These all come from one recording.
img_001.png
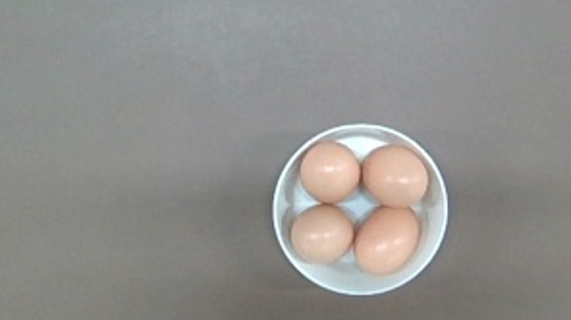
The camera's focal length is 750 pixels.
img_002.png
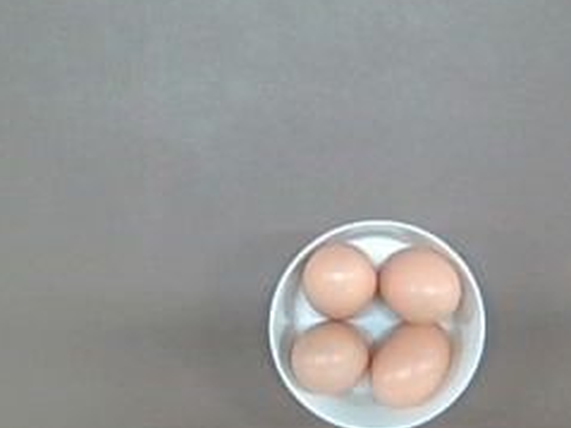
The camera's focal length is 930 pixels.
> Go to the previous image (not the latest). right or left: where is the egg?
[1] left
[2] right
2
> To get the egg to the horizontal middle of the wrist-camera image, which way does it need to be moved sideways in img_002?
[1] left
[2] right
1
